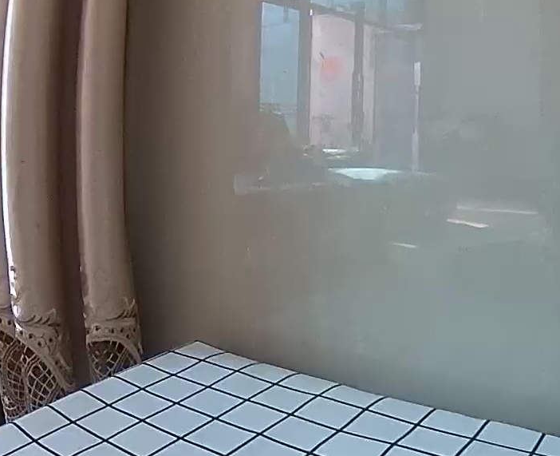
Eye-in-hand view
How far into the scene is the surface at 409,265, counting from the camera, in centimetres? 50.0 cm
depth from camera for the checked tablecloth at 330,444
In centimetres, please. 41.6 cm
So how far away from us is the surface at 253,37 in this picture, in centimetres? 58.5 cm
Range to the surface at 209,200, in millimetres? 639 mm
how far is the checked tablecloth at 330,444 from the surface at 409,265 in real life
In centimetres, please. 16.9 cm
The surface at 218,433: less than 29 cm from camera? No
